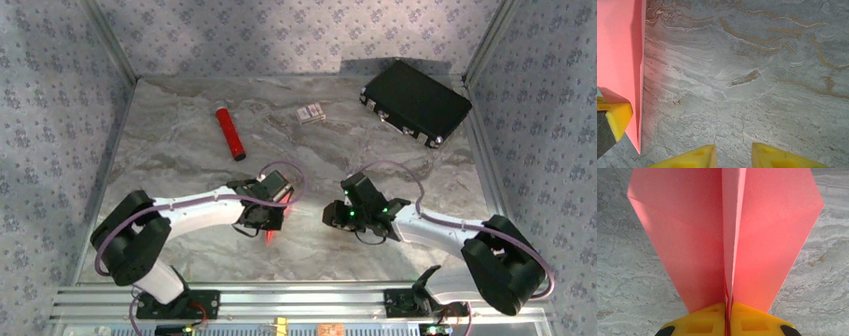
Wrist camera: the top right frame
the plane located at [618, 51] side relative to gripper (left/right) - left
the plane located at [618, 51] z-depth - 18 cm
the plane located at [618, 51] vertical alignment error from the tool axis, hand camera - up: 3 cm
